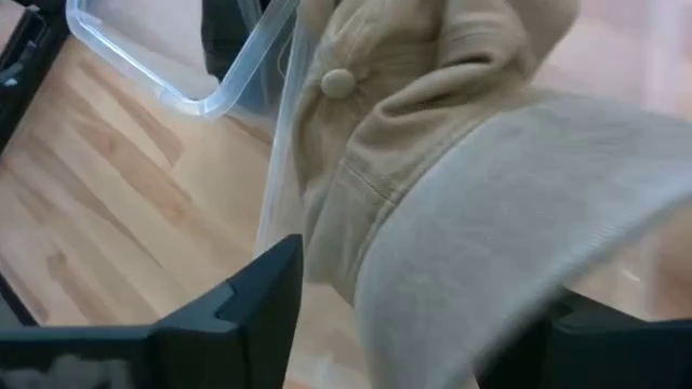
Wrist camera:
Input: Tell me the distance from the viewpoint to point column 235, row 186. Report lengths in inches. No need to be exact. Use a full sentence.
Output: Point column 235, row 186 is at a depth of 15 in.
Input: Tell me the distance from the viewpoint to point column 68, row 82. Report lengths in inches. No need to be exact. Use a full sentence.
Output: Point column 68, row 82 is at a depth of 20 in.
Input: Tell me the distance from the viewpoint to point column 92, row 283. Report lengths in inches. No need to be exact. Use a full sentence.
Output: Point column 92, row 283 is at a depth of 18 in.
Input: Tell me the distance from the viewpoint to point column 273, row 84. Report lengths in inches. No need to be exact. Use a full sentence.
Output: Point column 273, row 84 is at a depth of 10 in.
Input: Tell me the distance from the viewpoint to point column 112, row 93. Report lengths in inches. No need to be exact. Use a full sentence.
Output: Point column 112, row 93 is at a depth of 18 in.
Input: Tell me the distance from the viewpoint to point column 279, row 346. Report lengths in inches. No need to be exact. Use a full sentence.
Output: Point column 279, row 346 is at a depth of 3 in.
